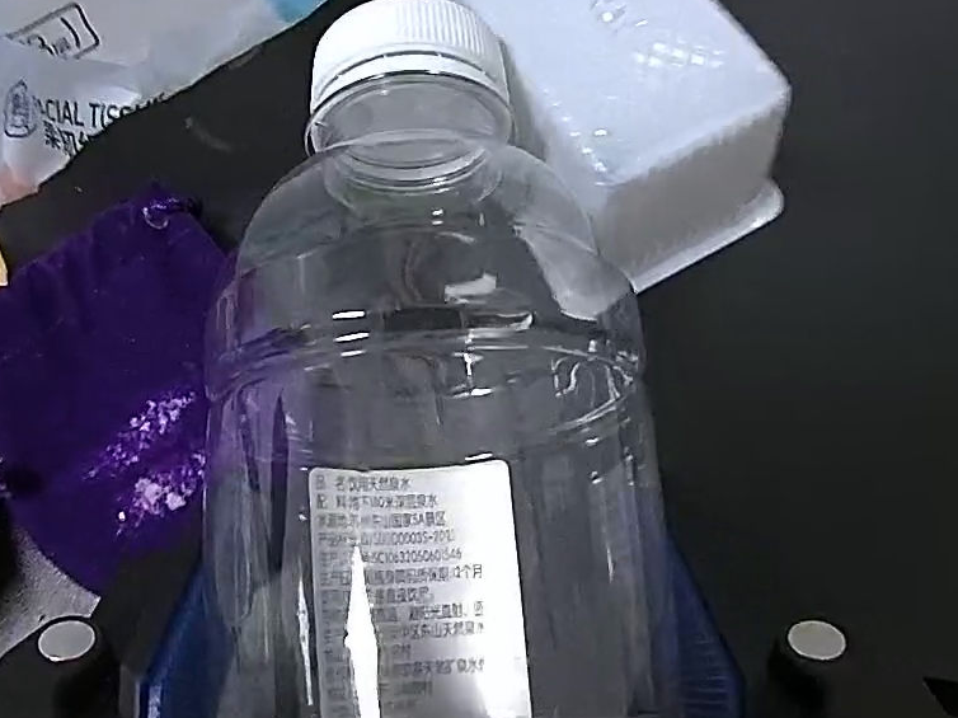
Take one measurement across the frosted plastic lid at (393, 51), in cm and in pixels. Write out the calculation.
True size ≈ 2.8 cm
Edges: (315, 55), (499, 46)
Size in the image = √((499 - 315)² + (55 - 46)²) = 184 px
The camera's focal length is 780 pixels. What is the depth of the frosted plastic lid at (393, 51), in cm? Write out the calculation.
Depth = focal length · true size / size in the image = 780 · 2.8 / 184 = 11.9 cm
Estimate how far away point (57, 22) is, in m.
0.11
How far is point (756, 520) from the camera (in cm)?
12.8
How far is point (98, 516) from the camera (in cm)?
12.8
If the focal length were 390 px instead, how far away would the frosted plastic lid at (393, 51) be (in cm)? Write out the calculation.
Depth = focal length · true size / size in the image = 390 · 2.8 / 184 = 5.9 cm
